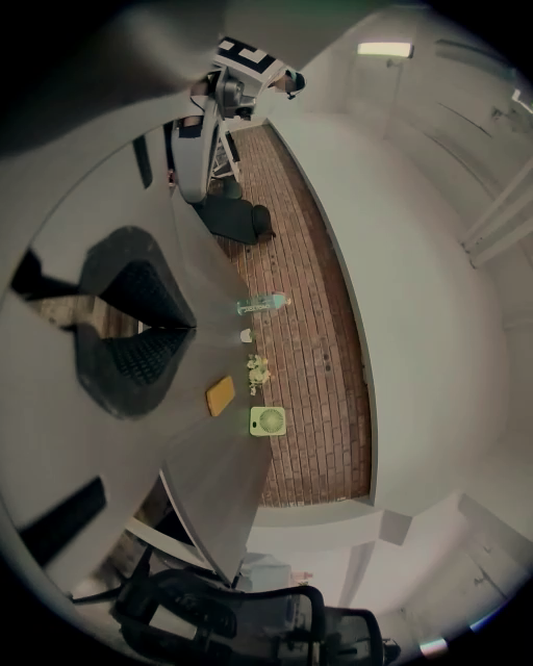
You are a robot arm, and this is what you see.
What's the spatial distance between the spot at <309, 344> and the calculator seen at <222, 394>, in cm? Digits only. 69
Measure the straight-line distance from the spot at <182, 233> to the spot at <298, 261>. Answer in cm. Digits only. 90
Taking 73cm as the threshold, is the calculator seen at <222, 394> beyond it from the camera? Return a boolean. false
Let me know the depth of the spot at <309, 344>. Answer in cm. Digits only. 100
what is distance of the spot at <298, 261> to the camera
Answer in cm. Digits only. 111
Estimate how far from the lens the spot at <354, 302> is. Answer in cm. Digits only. 91
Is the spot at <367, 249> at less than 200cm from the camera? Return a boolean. true
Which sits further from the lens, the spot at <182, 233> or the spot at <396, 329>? spot at <396, 329>
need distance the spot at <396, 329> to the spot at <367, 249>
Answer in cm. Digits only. 56
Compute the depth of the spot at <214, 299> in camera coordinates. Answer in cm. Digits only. 55
